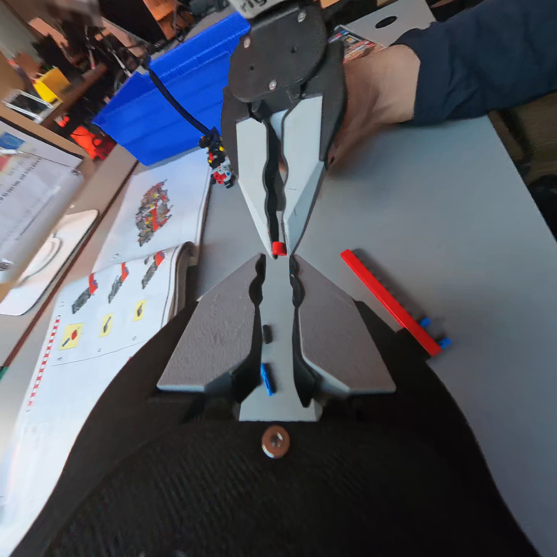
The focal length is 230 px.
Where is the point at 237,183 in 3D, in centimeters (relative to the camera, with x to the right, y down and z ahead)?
(-5.9, -13.7, 33.6)

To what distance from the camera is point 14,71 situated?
135.3 cm

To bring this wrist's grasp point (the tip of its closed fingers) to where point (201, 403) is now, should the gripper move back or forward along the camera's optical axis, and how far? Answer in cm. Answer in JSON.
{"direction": "back", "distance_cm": 9.0}

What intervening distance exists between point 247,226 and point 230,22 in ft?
1.458

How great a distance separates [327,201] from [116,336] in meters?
0.265

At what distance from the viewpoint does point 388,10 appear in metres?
0.435

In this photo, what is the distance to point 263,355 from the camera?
19.4cm

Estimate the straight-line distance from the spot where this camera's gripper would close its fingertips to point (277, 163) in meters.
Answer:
0.075

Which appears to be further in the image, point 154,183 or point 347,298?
point 154,183

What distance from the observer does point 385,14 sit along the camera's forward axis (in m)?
0.429

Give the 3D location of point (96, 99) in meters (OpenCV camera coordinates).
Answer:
(-1.305, -1.281, 1.673)

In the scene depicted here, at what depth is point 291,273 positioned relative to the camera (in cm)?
12.6

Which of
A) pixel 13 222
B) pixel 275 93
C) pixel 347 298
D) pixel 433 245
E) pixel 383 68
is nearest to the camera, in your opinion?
pixel 347 298

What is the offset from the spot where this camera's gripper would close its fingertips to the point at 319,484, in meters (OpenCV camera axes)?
(0.008, 0.054, -0.108)

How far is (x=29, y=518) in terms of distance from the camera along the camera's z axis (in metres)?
0.192

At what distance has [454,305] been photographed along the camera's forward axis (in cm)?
16.2

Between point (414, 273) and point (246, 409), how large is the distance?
0.166m

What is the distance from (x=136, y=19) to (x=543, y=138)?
4.944 ft

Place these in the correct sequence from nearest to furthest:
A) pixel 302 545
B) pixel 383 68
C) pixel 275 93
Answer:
pixel 302 545, pixel 275 93, pixel 383 68

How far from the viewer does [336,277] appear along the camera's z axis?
8.07 inches

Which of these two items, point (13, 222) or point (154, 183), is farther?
point (154, 183)

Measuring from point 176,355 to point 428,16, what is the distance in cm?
59.3

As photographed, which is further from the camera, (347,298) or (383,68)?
(383,68)

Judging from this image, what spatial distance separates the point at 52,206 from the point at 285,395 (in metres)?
0.438

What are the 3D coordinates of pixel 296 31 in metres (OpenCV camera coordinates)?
(0.012, -0.157, 0.149)

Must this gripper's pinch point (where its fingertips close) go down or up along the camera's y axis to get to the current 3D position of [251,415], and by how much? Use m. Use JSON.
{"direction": "down", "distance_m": 0.117}

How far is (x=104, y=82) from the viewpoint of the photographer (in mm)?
1732
